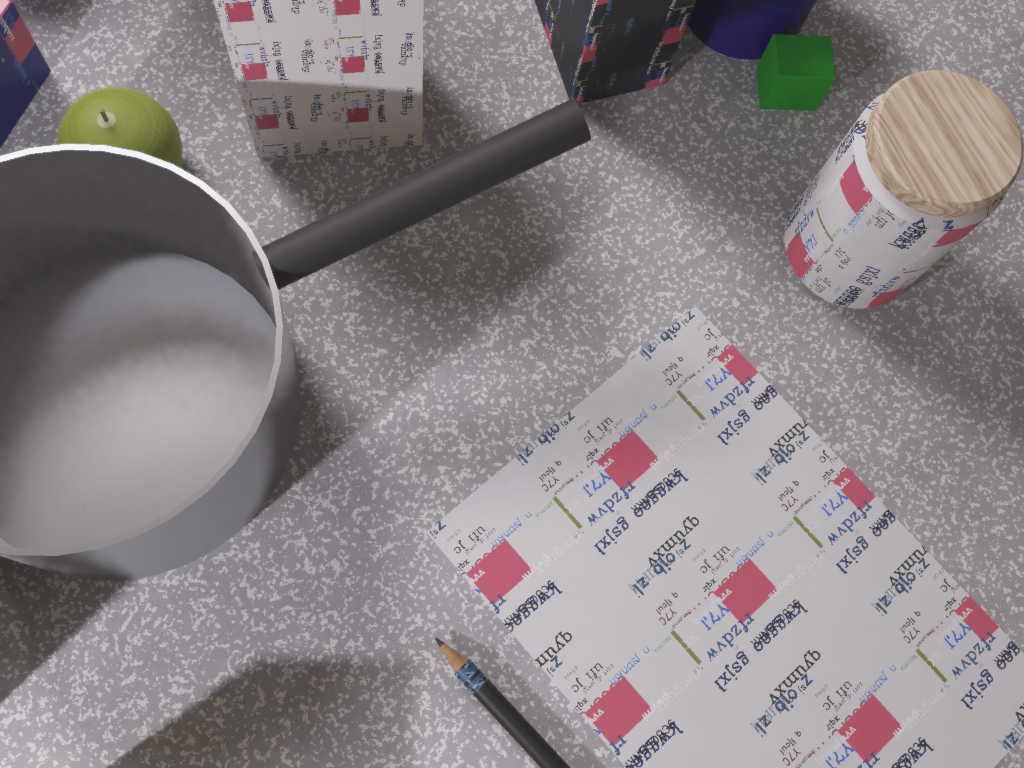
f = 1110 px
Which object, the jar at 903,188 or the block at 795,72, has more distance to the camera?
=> the block
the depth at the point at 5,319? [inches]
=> It's about 24.7 inches away.
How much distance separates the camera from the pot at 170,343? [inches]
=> That's 24.8 inches.
